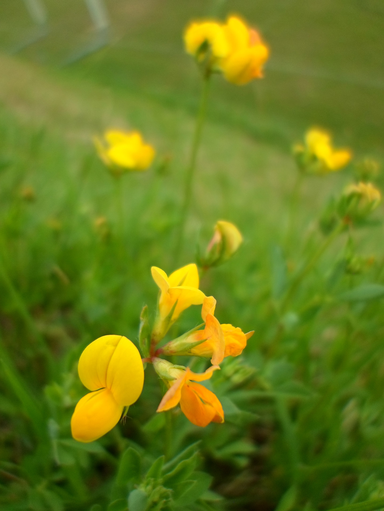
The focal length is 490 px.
The yellow flower at [106, 385] has a width of 0.9cm.
The estimated length of the yellow flower at [106, 385] is 1.6cm.
The real-world width of the orange flower at [191, 396] is close to 1.0cm.
Relative to the camera, the curved petal at [125, 373] sits at a depth of 6.8cm.
Weighing the green stem at [192, 166] against the yellow flower at [106, 385] for camera distance, the nearer is the yellow flower.
